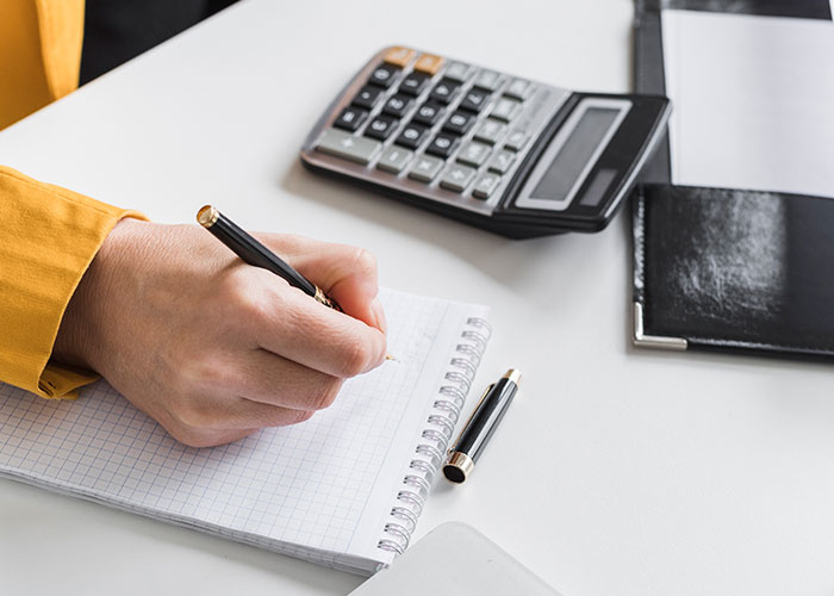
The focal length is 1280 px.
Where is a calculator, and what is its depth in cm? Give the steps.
Location: (487, 142)
Endpoints: (316, 124), (641, 163)
Size in the image = √((641 − 316)² + (163 − 124)²) = 327 px
Actual size ≈ 14.0 cm
Depth = focal length × actual size ÷ size in the image = 1280 × 14.0 ÷ 327 = 54.8 cm
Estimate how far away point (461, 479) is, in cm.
44.0
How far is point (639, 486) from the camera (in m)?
0.44
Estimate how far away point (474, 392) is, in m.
0.47
